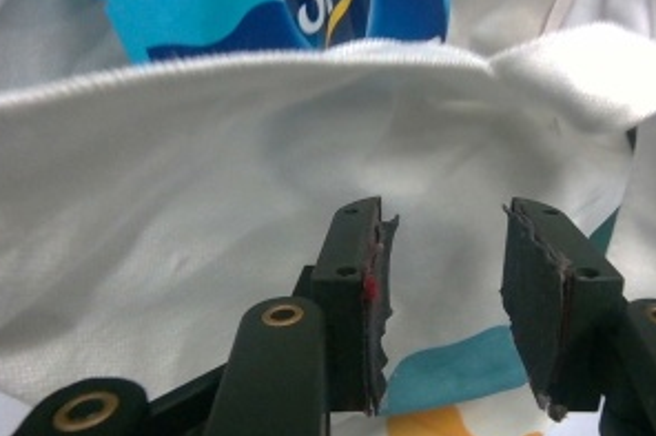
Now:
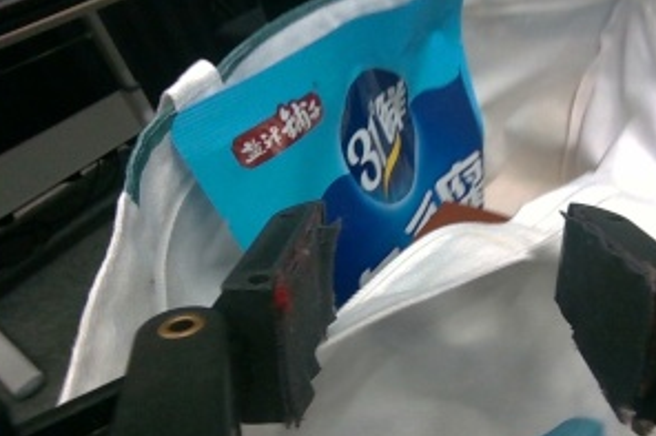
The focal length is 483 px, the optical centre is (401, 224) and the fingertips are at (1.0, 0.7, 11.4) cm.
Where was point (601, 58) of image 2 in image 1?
out of view
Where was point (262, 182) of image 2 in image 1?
out of view
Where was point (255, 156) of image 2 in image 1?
out of view
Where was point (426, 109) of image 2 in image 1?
out of view
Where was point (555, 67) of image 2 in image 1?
out of view
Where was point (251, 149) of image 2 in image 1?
out of view
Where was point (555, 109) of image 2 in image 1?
[528, 18]
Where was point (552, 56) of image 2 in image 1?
out of view
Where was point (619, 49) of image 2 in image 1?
out of view
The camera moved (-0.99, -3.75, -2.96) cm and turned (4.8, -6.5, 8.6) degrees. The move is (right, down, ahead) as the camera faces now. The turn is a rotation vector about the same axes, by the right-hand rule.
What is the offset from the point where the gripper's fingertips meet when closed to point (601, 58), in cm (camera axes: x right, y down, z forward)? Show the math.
In image 1: out of view, so can't triangulate
Depth by eye ≈ 31.8 cm
Right of the camera ≈ 13.3 cm
Down from the camera ≈ -11.0 cm
Offset = (right, down, depth) - fingertips = (13.3, -11.0, 31.8) - (1.0, 0.7, 11.4) = (12.3, -11.7, 20.4) cm
Between the fingers? no
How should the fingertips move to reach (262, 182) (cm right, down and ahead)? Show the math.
In image 1: out of view, so can't triangulate
Depth by eye ≈ 17.6 cm
Right of the camera = (x - centre x) * depth / focal length = (262 - 401) * 17.6 / 483 = -5.1 cm
Down from the camera = (y - centre y) * depth / focal length = (182 - 224) * 17.6 / 483 = -1.5 cm
Offset = (right, down, depth) - fingertips = (-5.1, -1.5, 17.6) - (1.0, 0.7, 11.4) = (-6.1, -2.2, 6.2) cm
Between the fingers? no
